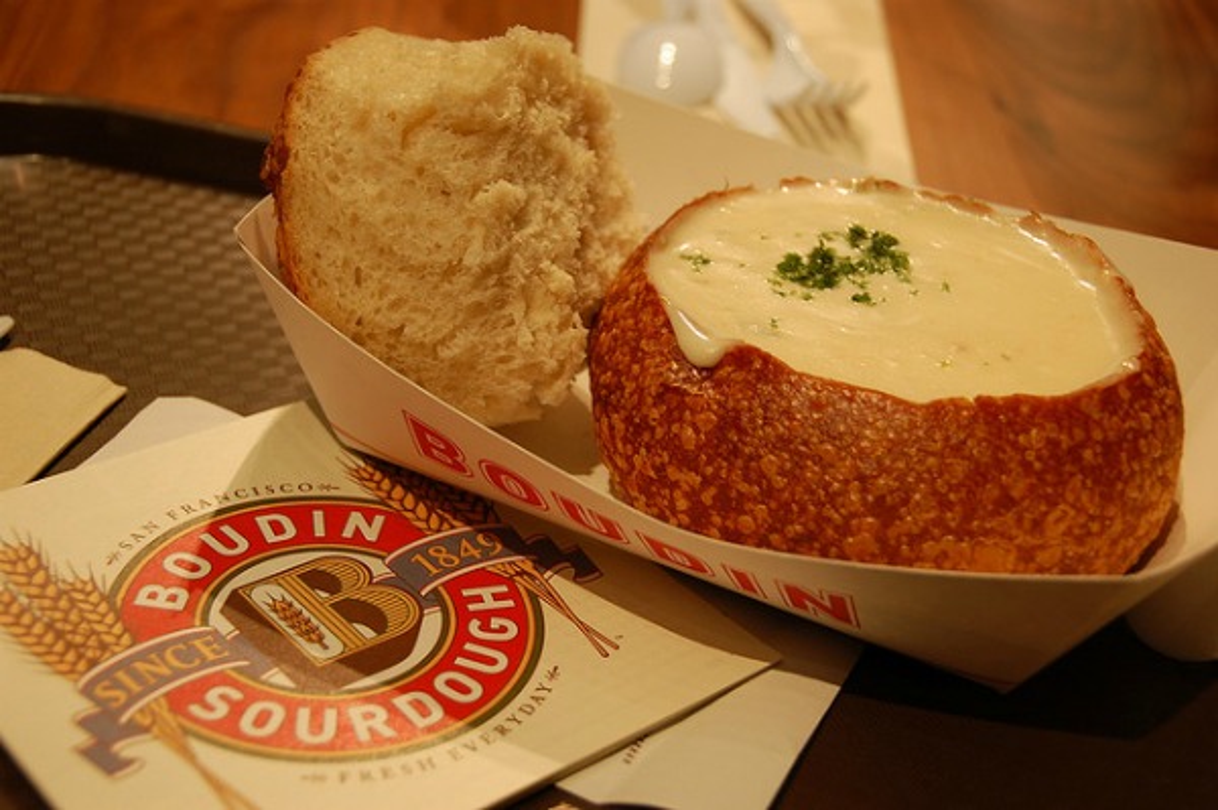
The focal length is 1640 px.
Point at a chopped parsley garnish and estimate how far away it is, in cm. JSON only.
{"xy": [847, 262], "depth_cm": 40.7}
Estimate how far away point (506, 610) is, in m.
0.37
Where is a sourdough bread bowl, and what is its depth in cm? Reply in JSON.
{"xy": [882, 390], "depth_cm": 36.2}
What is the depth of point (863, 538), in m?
0.36
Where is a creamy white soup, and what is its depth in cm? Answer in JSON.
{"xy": [892, 295], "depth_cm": 39.5}
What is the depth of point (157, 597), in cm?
36.0
